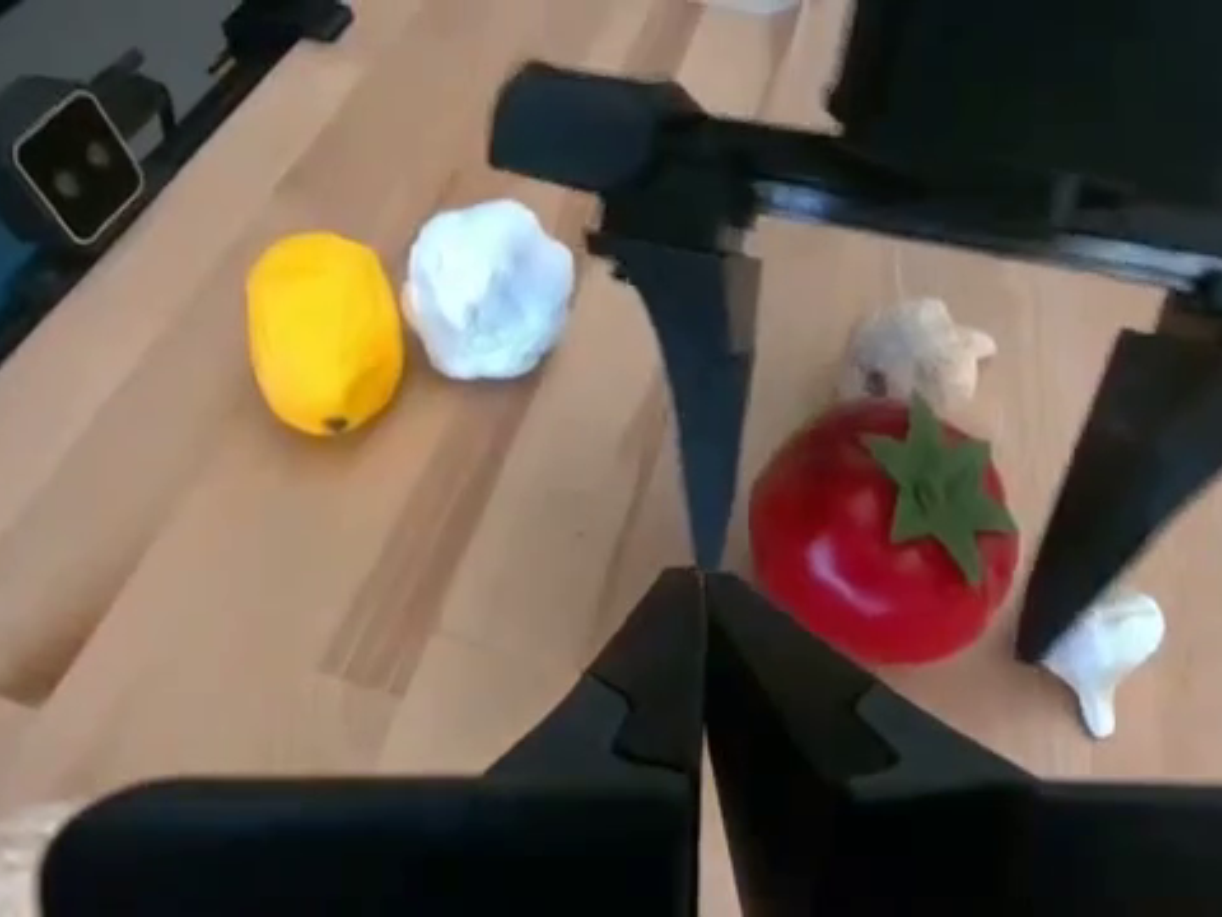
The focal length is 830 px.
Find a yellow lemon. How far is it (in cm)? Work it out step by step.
Pixel: (324, 317)
Edges: (315, 232), (335, 432)
Span in pixels = sqrt((335 - 315)^2 + (432 - 232)^2) = 201 px
Real span ≈ 6.4 cm
Depth = focal length * real span / span in pixels = 830 * 6.4 / 201 = 26.4 cm
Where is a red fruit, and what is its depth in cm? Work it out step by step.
Pixel: (884, 531)
Edges: (775, 456), (999, 603)
Span in pixels = sqrt((999 - 775)^2 + (603 - 456)^2) = 268 px
Real span ≈ 6.5 cm
Depth = focal length * real span / span in pixels = 830 * 6.5 / 268 = 20.1 cm
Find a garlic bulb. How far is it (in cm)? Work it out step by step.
Pixel: (1111, 640)
Edges: (1078, 694), (1157, 607)
Span in pixels = sqrt((1157 - 1078)^2 + (694 - 607)^2) = 118 px
Real span ≈ 3.0 cm
Depth = focal length * real span / span in pixels = 830 * 3.0 / 118 = 21.1 cm
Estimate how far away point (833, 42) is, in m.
0.41
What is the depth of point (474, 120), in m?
0.37
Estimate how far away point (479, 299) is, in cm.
26.0
